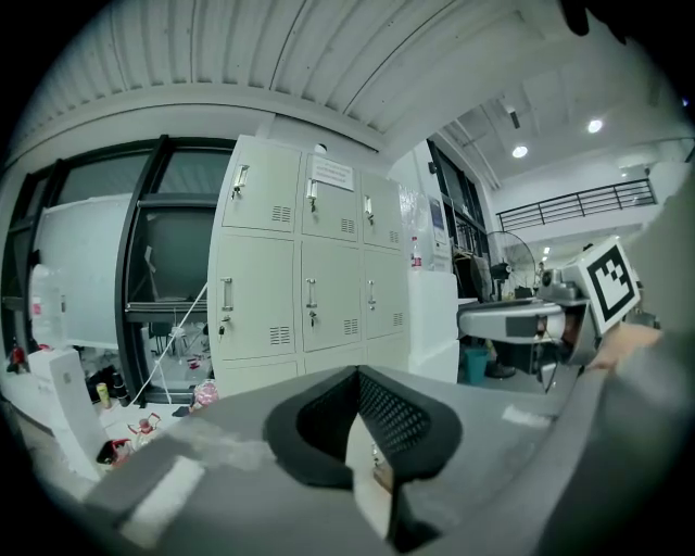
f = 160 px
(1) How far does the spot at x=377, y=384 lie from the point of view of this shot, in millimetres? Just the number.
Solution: 83
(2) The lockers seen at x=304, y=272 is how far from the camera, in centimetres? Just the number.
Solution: 60.3
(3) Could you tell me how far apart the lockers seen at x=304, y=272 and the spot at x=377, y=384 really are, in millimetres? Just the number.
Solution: 561
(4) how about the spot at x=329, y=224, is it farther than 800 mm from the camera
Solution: no
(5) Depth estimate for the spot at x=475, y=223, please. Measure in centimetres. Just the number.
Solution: 348.9
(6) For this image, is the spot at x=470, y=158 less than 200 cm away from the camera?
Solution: no
